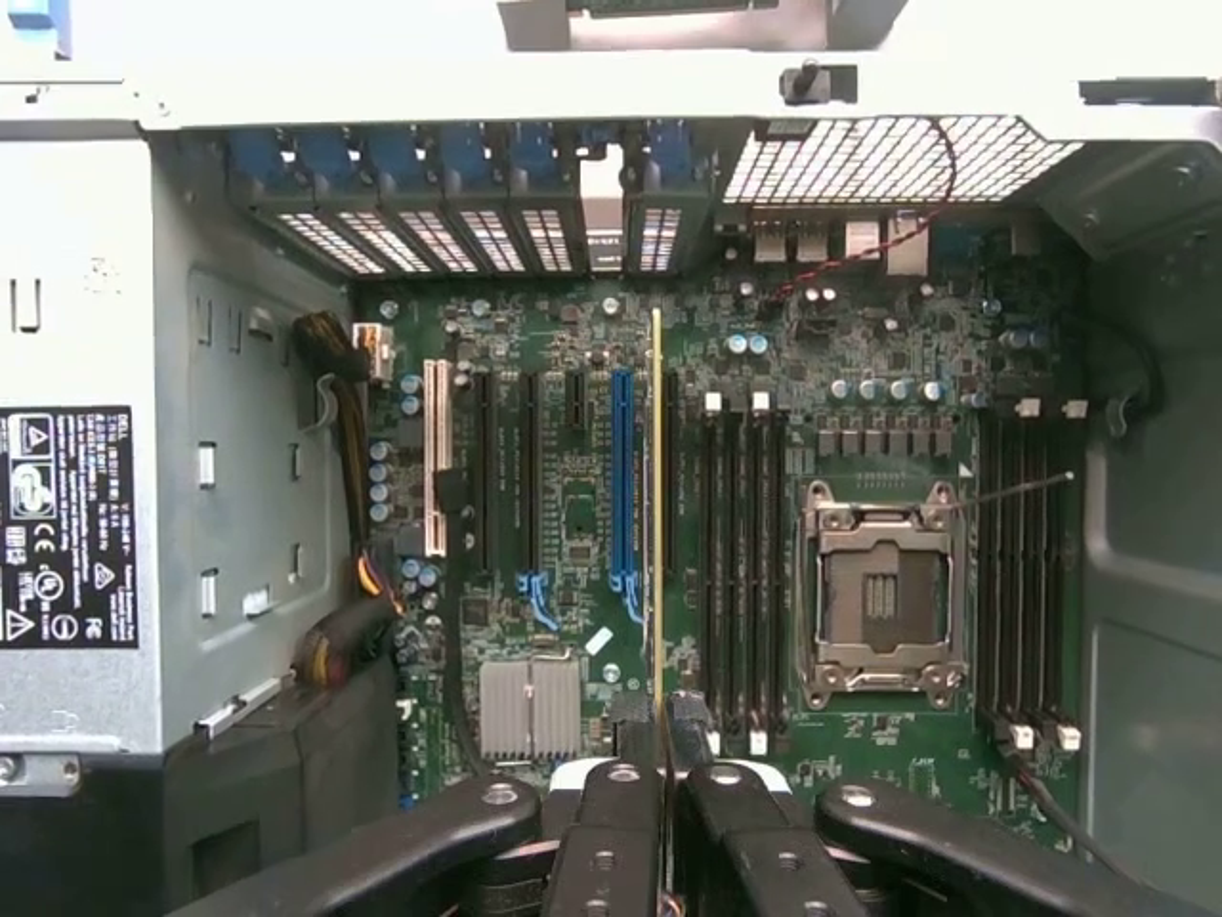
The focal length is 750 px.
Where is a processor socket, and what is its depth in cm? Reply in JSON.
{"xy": [881, 572], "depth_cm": 33.6}
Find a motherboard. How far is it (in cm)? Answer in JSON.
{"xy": [854, 488], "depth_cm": 33.8}
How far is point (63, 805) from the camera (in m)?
0.198
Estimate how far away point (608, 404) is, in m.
0.339
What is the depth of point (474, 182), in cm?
23.0
